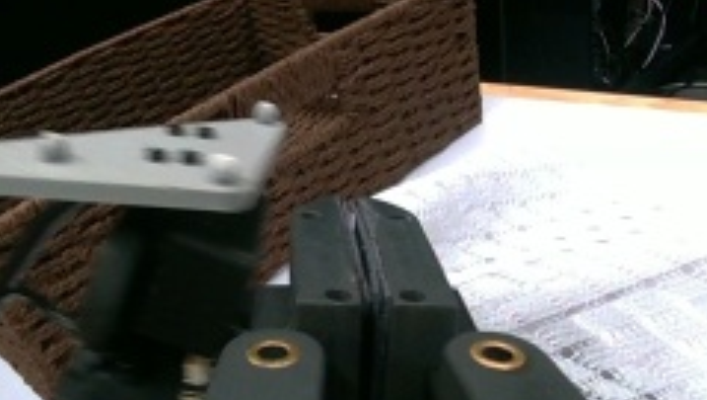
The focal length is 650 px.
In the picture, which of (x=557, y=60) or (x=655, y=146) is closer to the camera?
(x=655, y=146)

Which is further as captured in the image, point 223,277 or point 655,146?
point 655,146

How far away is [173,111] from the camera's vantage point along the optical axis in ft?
1.953

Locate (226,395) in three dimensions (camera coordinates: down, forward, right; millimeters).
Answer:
(20, 63, -13)

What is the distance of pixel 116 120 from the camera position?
1.823 ft

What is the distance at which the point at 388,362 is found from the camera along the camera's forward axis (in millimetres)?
80

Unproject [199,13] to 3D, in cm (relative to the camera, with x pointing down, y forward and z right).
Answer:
(-17.4, 59.7, -14.5)

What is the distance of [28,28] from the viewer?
1024mm

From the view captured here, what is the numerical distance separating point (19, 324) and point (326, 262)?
10.10 inches

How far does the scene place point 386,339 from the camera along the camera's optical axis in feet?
0.262

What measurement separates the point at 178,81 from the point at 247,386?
56.8 cm

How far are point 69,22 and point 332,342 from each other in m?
1.161

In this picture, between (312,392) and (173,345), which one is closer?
(312,392)

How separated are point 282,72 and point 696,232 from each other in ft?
0.768

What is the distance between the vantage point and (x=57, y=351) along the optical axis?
300mm

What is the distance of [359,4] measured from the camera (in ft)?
1.780

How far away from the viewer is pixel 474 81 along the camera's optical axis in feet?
1.641

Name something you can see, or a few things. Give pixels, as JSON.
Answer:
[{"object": "mesh", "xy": [702, 274]}]
